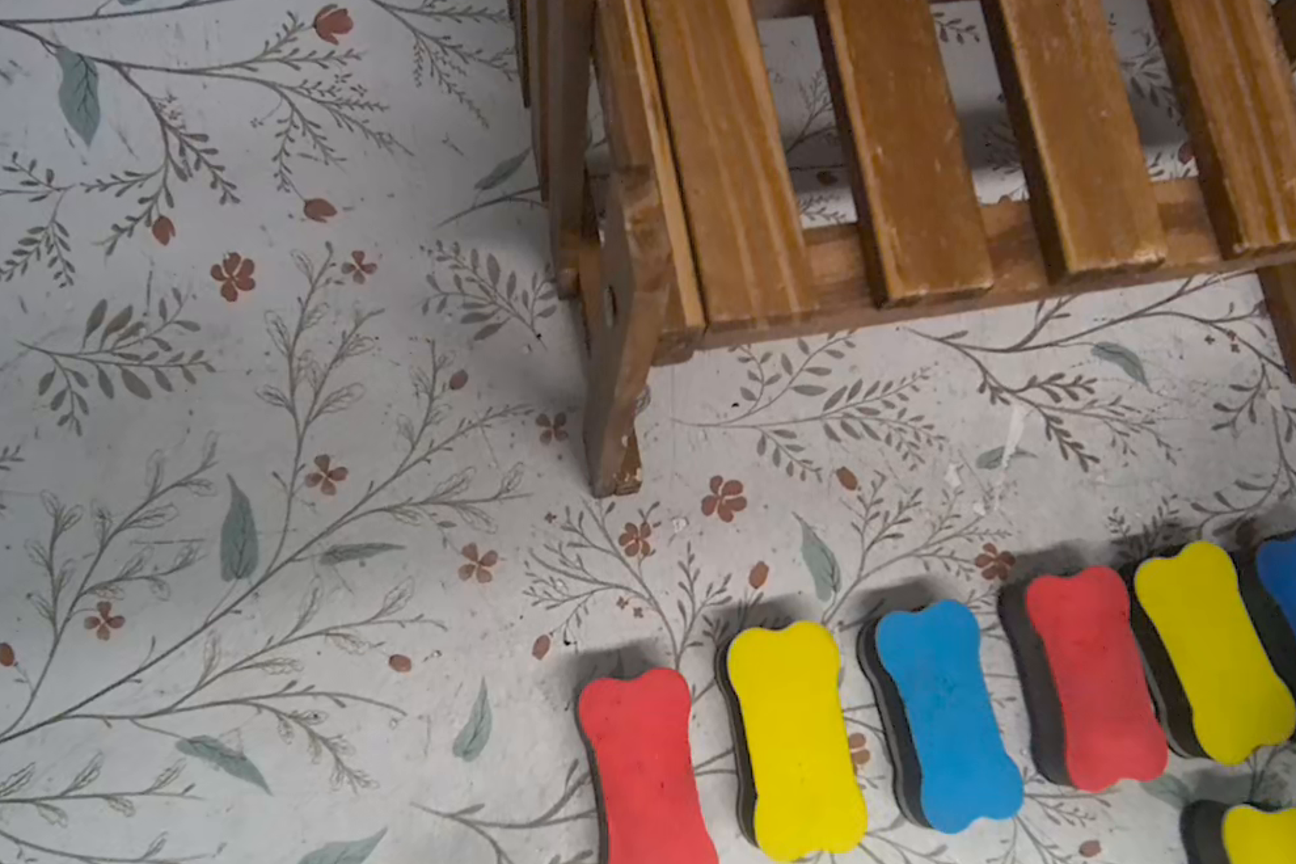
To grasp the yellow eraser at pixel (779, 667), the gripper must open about 1.4 inches.
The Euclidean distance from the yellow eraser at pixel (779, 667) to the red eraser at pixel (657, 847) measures 2.7 inches.
